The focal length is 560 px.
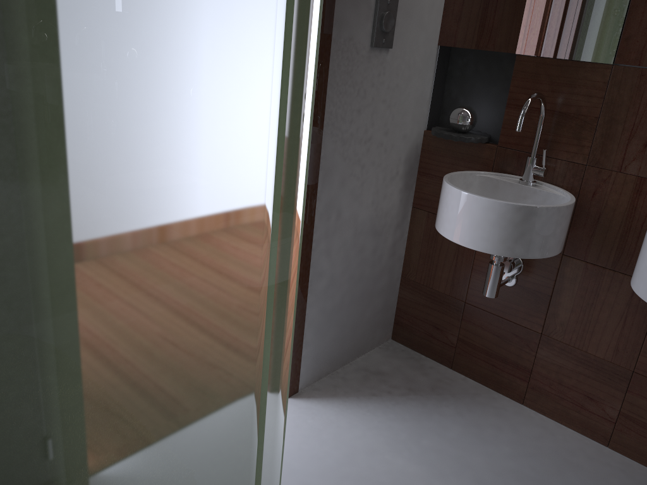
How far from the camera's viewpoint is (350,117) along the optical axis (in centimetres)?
186

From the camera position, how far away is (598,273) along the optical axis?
1.89 metres

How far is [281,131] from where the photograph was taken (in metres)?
0.59

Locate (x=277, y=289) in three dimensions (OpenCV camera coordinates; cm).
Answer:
(-6, 6, 67)

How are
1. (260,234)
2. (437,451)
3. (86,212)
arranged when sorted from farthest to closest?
(437,451), (260,234), (86,212)

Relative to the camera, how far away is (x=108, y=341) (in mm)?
513

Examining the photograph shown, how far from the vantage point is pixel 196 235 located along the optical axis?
0.55 meters

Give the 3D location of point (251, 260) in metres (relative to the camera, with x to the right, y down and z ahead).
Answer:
(-0.08, 0.02, 0.62)

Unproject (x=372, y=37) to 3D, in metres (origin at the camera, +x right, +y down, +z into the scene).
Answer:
(0.16, -0.66, 1.81)

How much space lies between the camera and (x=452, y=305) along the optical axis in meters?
2.30

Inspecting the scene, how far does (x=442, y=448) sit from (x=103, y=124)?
1.76 m

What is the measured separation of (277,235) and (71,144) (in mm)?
262

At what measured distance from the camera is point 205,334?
60cm

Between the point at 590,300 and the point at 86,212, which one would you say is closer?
the point at 86,212

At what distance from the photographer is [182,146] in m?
0.51

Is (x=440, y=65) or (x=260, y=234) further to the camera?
(x=440, y=65)

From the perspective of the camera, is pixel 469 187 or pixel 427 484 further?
pixel 469 187

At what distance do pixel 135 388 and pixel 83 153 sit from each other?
0.79 feet

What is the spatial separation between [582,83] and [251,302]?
5.20ft

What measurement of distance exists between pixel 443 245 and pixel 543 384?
2.11 ft

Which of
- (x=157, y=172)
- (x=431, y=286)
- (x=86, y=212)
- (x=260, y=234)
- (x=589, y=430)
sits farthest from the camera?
(x=431, y=286)

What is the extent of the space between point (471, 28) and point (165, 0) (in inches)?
70.1

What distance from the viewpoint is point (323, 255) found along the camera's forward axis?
198 centimetres
